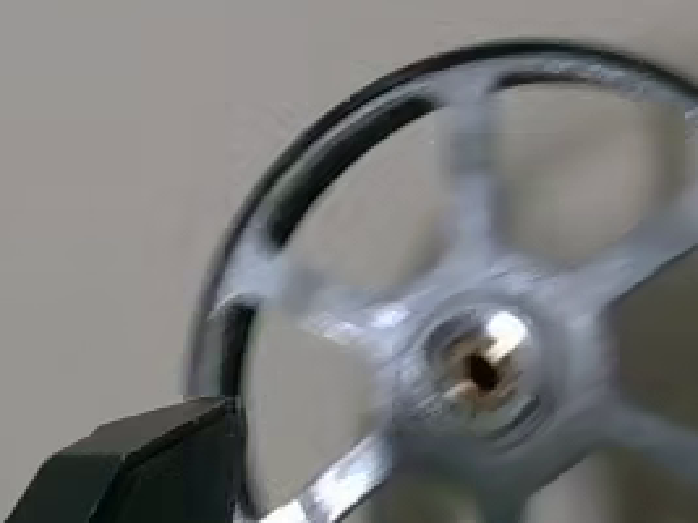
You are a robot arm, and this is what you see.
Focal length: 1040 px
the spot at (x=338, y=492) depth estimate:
12 centimeters
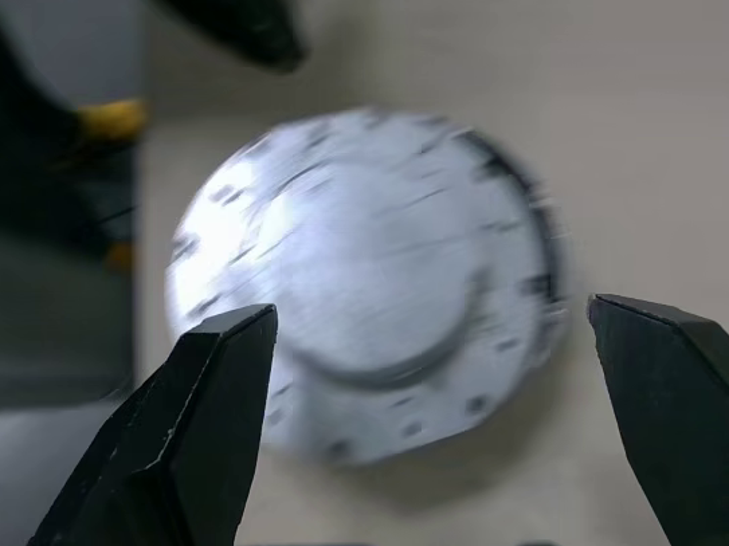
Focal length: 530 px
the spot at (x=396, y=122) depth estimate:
15 centimeters
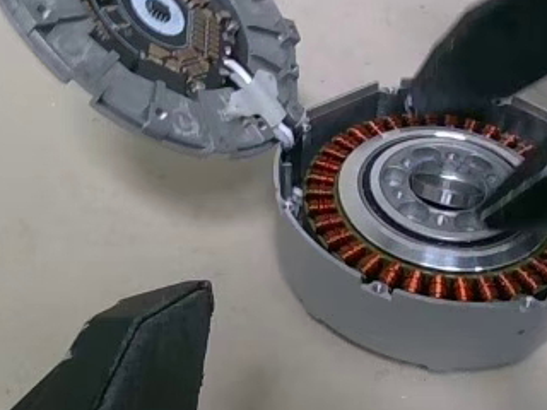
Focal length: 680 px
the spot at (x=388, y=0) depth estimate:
29 centimeters
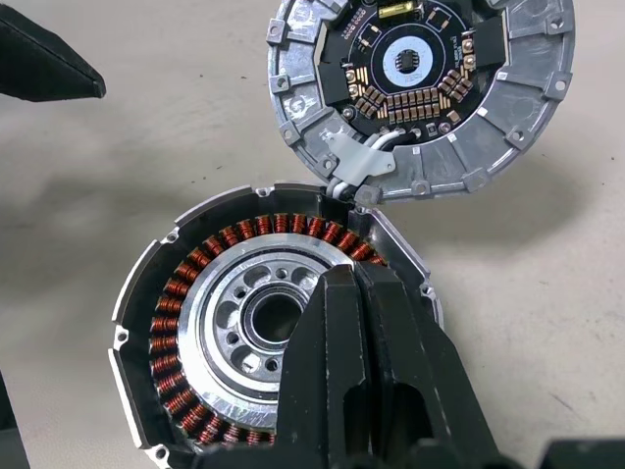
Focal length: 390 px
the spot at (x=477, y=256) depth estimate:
15 centimeters
